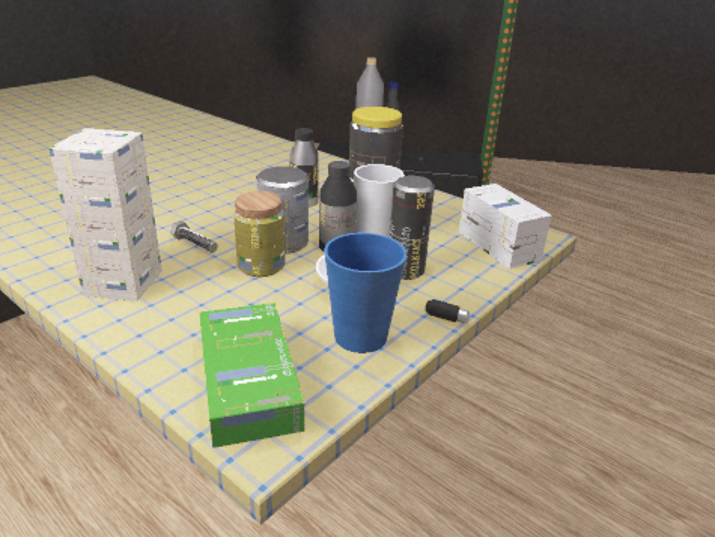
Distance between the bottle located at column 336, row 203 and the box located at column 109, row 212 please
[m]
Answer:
~0.295 metres
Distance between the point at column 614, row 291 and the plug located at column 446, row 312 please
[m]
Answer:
~1.661 metres
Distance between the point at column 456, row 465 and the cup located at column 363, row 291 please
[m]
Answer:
~0.961 metres
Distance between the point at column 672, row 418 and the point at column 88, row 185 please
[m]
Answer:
~1.567 metres
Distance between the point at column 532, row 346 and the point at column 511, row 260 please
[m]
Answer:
~1.092 metres
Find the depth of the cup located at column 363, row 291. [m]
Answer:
~0.595 metres
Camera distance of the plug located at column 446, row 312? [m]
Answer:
~0.700 metres
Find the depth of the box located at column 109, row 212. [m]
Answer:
~0.656 metres
